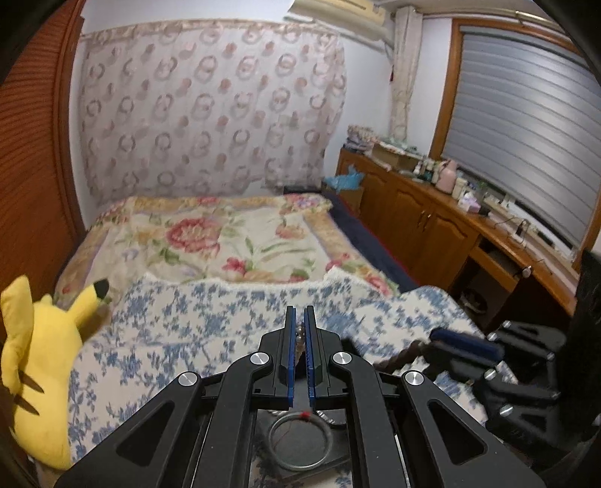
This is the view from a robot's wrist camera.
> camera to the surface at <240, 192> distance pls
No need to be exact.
Along the camera's viewing axis, the surface at <240, 192> is 2.0 m out.
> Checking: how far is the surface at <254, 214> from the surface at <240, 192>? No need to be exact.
The straight-line distance between the surface at <254, 214> and the surface at <240, 192> is 0.9 m.
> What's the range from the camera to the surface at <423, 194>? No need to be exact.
Relative to the camera, the surface at <423, 194> sits at a depth of 1.3 m.
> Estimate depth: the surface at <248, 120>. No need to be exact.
Along the camera's viewing axis, the surface at <248, 120> is 1.6 m out.
